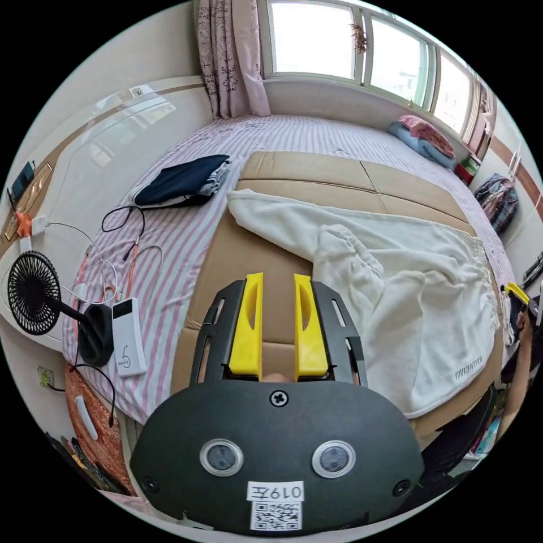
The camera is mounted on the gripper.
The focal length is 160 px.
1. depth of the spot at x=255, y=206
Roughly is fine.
37 centimeters from the camera.
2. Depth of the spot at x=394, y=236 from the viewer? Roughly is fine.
Close to 36 centimeters.
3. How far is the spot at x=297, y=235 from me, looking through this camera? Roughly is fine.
About 33 centimeters.
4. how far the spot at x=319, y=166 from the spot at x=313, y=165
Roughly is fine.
Around 2 centimeters.
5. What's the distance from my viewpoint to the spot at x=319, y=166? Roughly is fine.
52 centimeters.
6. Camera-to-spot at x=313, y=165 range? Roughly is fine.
It's about 52 centimeters away.
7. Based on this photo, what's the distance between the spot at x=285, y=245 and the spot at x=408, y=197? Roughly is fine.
Just about 57 centimeters.
